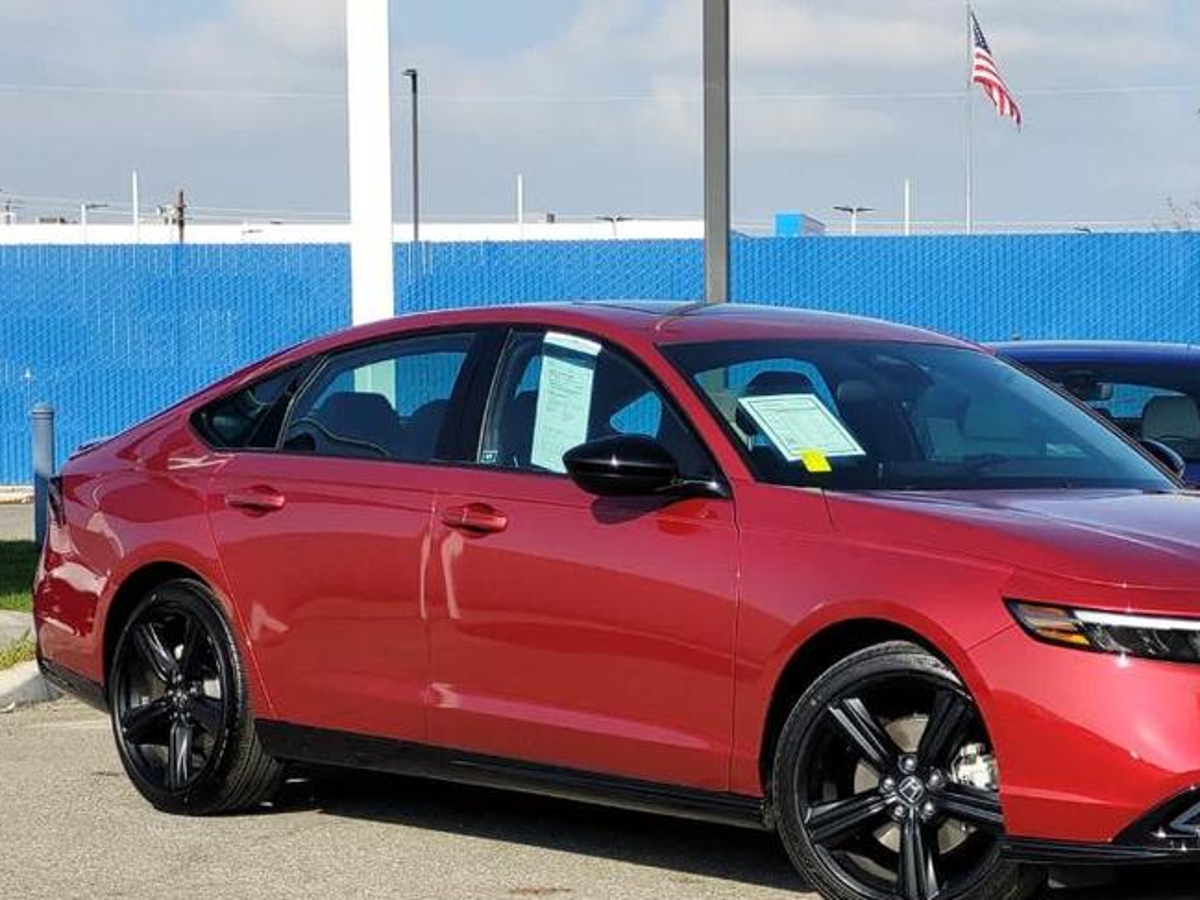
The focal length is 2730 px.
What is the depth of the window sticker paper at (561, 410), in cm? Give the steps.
Endpoints: (574, 335), (553, 472)
Actual size ≈ 39.4 cm
Size in pixels = sqrt((574 - 553)^2 + (472 - 335)^2) = 139 px
Depth = focal length * actual size / size in pixels = 2730 * 39.4 / 139 = 773.8 cm
